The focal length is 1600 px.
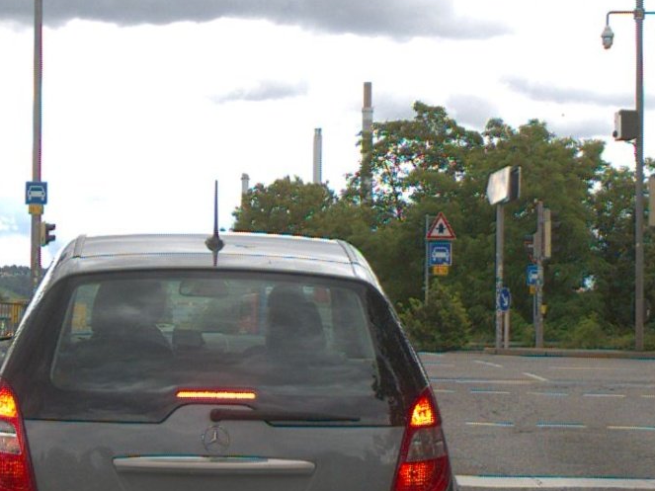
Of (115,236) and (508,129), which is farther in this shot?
(508,129)

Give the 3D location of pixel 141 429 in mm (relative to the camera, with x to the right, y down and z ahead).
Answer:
(-589, 554, 5018)

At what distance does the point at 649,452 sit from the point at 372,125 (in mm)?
64271

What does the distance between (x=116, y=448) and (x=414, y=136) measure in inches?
2708

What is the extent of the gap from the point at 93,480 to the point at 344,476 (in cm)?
80

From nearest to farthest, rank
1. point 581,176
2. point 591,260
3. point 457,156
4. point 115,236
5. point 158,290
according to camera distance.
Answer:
point 115,236, point 158,290, point 591,260, point 581,176, point 457,156

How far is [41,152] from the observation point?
45789mm

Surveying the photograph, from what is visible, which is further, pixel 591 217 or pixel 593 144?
pixel 593 144

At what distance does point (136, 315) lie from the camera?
6.18 meters

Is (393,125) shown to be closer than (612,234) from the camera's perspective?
No

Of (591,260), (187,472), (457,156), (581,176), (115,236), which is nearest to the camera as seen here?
(187,472)

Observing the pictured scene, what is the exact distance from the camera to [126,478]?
4979 millimetres

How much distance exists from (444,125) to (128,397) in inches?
2779

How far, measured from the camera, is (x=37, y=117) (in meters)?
45.9

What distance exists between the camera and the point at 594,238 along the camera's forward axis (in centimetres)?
5428

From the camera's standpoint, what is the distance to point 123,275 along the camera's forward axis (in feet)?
17.0

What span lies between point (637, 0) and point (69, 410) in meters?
26.2

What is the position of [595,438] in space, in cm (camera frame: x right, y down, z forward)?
(242, 166, 1461)

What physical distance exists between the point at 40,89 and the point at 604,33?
2089cm

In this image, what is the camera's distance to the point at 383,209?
73.2 meters

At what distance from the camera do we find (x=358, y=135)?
7733 centimetres

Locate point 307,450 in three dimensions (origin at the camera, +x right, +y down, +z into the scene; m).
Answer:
(-0.06, 0.62, 5.04)

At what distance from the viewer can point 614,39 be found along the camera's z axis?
29945 millimetres
